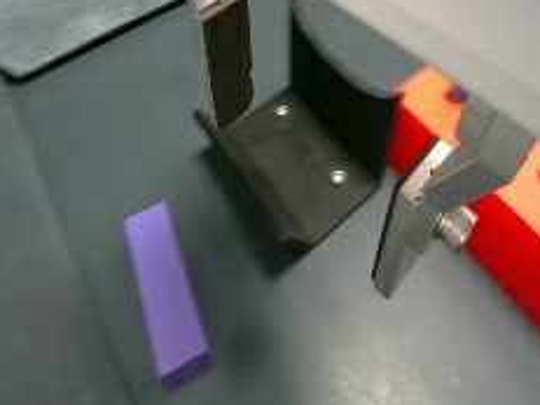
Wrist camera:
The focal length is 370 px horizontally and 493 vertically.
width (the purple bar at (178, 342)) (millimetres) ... 32
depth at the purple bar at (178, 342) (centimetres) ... 23
